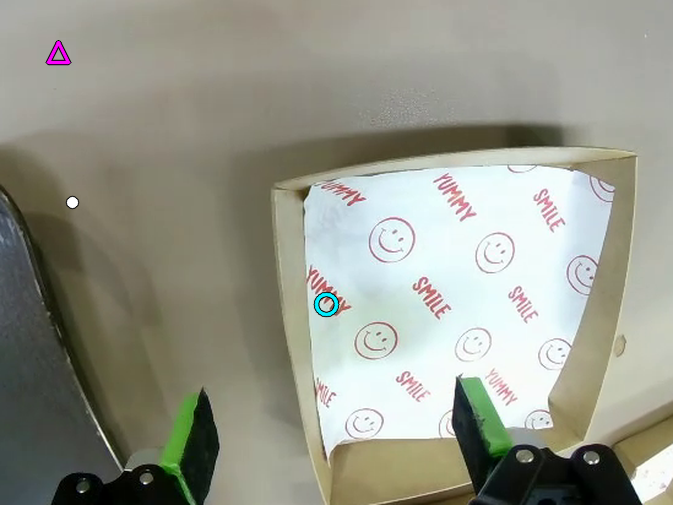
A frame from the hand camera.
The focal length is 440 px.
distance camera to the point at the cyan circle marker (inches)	6.7
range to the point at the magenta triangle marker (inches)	4.9
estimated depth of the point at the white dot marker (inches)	5.6
